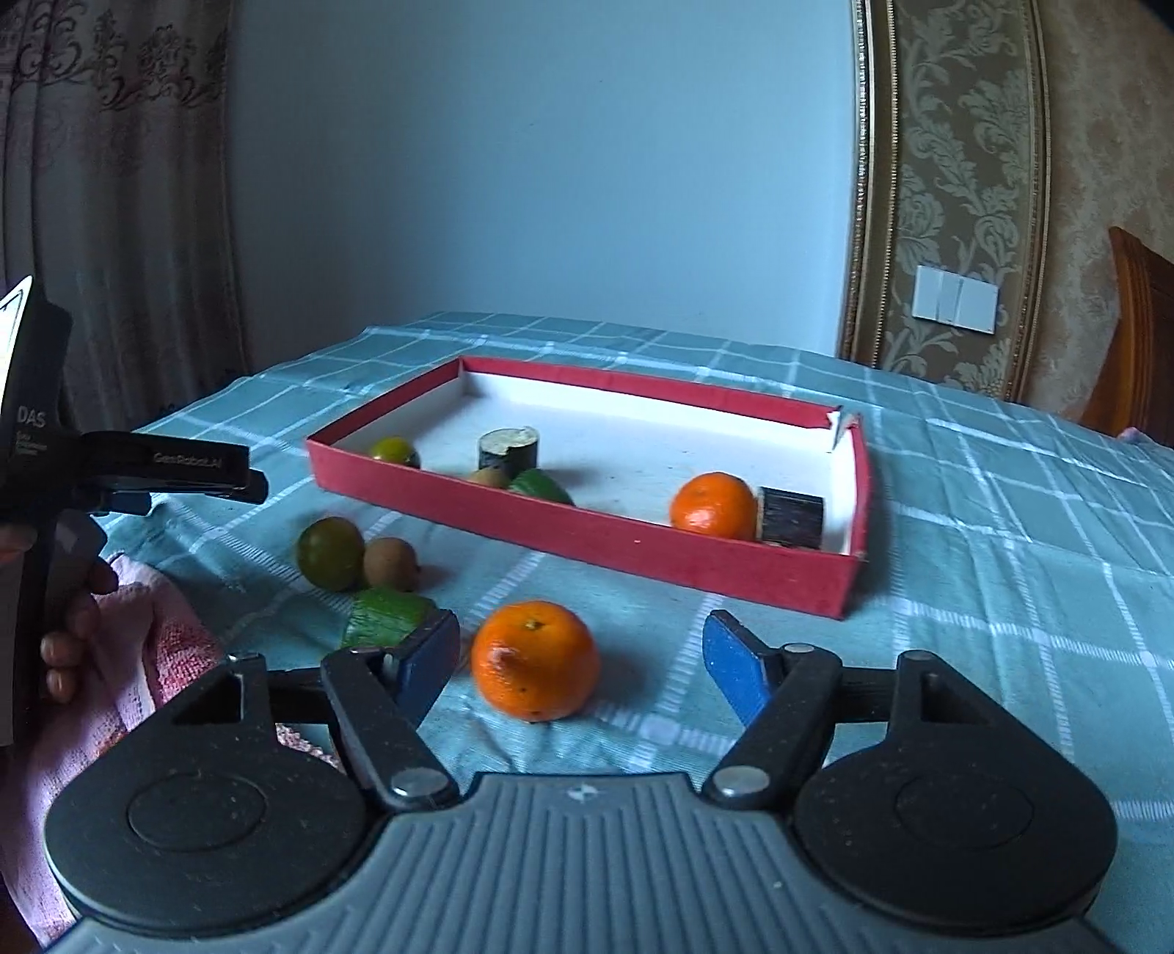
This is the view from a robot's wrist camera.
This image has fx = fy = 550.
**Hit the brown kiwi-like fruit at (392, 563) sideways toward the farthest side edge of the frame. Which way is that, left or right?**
right

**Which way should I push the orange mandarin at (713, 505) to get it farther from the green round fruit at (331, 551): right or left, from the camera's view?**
right

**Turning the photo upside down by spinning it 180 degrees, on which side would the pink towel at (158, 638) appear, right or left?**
right

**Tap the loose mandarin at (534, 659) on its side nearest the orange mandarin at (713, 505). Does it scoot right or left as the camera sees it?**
left

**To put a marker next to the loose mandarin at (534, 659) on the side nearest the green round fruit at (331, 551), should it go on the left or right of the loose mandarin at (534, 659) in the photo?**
left

